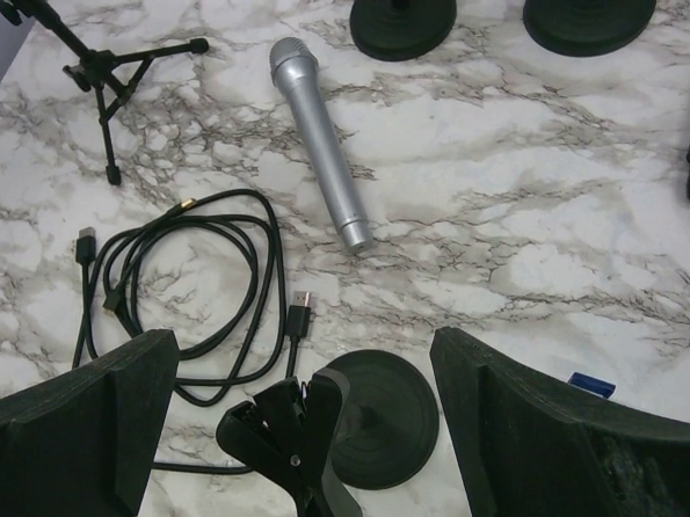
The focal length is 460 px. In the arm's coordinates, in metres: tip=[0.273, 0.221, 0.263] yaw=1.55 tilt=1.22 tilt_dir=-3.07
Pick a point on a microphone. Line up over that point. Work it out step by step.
Microphone: at (293, 64)
Going straight down, the gripper lands at: (386, 398)
Offset right in the image ≈ -0.069 m
Offset up in the image ≈ 0.315 m
Image right, in the arm's axes = (cos(yaw), sin(yaw)) = (cos(1.55), sin(1.55)) = (0.021, 1.000)
Image up, in the arm's axes = (-sin(yaw), cos(yaw)) = (-1.000, 0.021)
Move = offset right × image right + offset up × image up = -0.069 × (0.021, 1.000) + 0.315 × (-1.000, 0.021) = (-0.316, -0.062) m
Goal = tip + move = (0.273, 0.221) + (-0.316, -0.062) = (-0.043, 0.159) m
Distance to move = √((-0.316)² + (-0.062)²) = 0.322 m
Lined up before moving (within 0.02 m)? 0.322 ≥ 0.02, so no
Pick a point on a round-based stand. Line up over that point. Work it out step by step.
Round-based stand: at (386, 435)
Going straight down, the gripper lands at: (386, 398)
Offset right in the image ≈ -0.002 m
Offset up in the image ≈ -0.027 m
Image right, in the arm's axes = (cos(yaw), sin(yaw)) = (cos(1.55), sin(1.55)) = (0.021, 1.000)
Image up, in the arm's axes = (-sin(yaw), cos(yaw)) = (-1.000, 0.021)
Move = offset right × image right + offset up × image up = -0.002 × (0.021, 1.000) + (-0.027) × (-1.000, 0.021) = (0.027, -0.003) m
Goal = tip + move = (0.273, 0.221) + (0.027, -0.003) = (0.300, 0.218) m
Distance to move = √(0.027² + (-0.003)²) = 0.027 m
Lined up before moving (within 0.02 m)? 0.027 ≥ 0.02, so no
